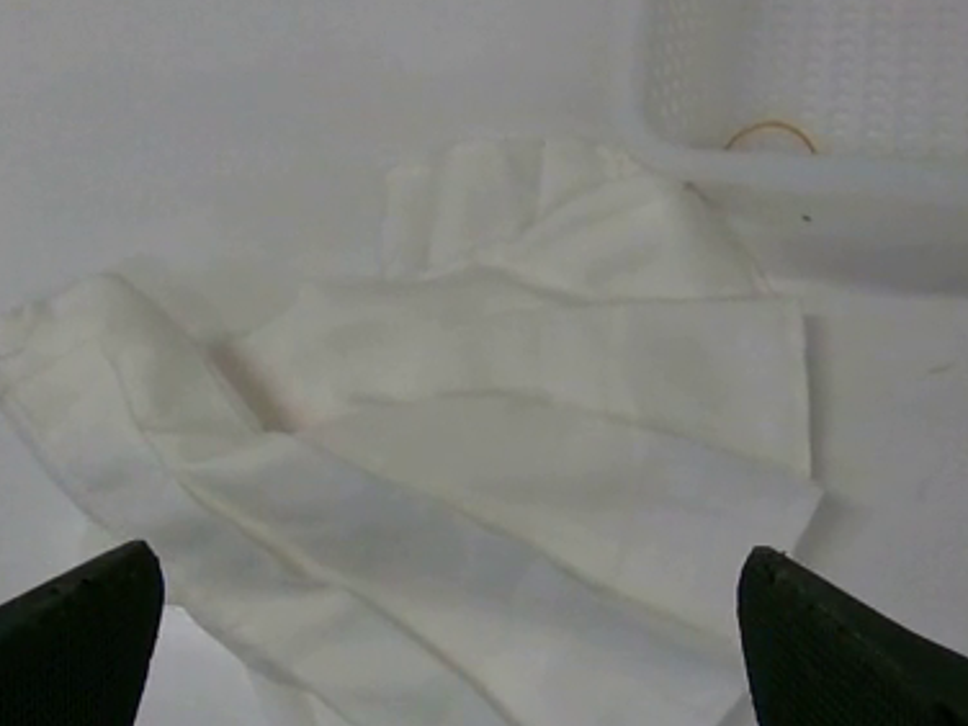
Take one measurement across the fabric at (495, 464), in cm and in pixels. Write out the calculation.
Real size ≈ 28.1 cm
Opposite edges: (226, 643), (749, 296)
Apparent size = √((749 − 226)² + (643 − 296)²) = 628 px
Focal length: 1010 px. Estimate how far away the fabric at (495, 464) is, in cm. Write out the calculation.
Depth = focal length × real size / apparent size = 1010 × 28.1 / 628 = 45.2 cm
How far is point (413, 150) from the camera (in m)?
0.537
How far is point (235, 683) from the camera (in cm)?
49.0
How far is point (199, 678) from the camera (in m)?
0.494
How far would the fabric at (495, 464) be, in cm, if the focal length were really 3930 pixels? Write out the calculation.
Depth = focal length × real size / apparent size = 3930 × 28.1 / 628 = 175.8 cm
